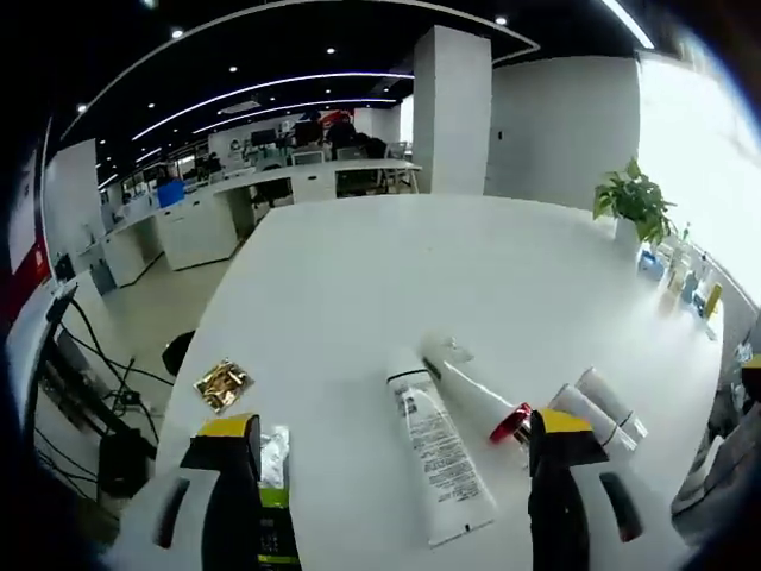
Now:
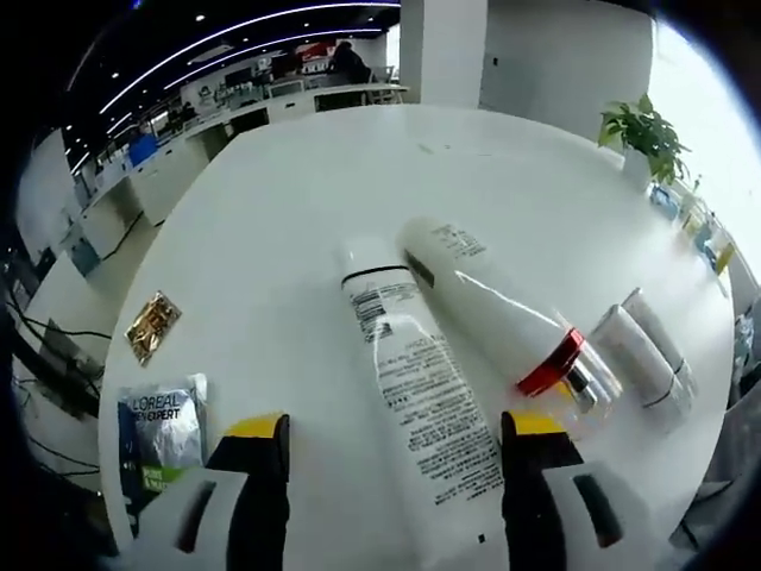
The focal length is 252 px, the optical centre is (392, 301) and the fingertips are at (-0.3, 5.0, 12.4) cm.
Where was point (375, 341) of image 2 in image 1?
[407, 415]
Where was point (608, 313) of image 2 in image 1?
[560, 389]
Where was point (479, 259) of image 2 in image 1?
[469, 365]
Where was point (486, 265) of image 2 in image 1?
[473, 368]
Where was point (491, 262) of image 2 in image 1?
[476, 367]
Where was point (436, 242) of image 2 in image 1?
[444, 352]
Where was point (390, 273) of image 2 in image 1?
[416, 375]
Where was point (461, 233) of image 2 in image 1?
[459, 347]
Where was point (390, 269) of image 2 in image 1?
[416, 372]
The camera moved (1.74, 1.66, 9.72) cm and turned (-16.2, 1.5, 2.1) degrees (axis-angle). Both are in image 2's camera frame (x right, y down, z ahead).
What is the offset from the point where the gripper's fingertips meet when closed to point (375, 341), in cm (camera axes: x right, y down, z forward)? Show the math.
In image 1: (407, 415)
Lens distortion: small
With the camera's turn undone = (407, 415) rotated by (16.2, -1.5, -2.1) degrees = (402, 337)
Disparity in x = 402 - 375 = 27 px
Pixels from centre = 402 - 392 = 10 px
Depth = (focal length · move right - pixels from centre · move ahead) / disparity = (252 · 1.74 - 10 · 9.72) / 27 = (438.48 - 97.2) / 27 = 341.28 / 27 = 12.6 cm
Right of the camera = (x - centre x) · depth / focal length = (375 - 392) · 12.6 / 252 = -0.8 cm
Down from the camera = (y - centre y) · depth / focal length = (341 - 301) · 12.6 / 252 = 2.0 cm
Offset = (right, down, depth) - fingertips = (-0.8, 2.0, 12.6) - (-0.3, 5.0, 12.4) = (-0.5, -3.0, 0.2) cm
Would the fingertips close on that exact spot? no
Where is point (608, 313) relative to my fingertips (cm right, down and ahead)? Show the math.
In image 1: (560, 389)
Lens distortion: too large to triangulate
Estimated depth ≈ 13.1 cm
Right of the camera ≈ 15.6 cm
Down from the camera ≈ 0.9 cm
Offset = (right, down, depth) - fingertips = (15.6, 0.9, 13.1) - (-0.3, 5.0, 12.4) = (15.9, -4.1, 0.7) cm
Would the fingertips close on that exact spot? no
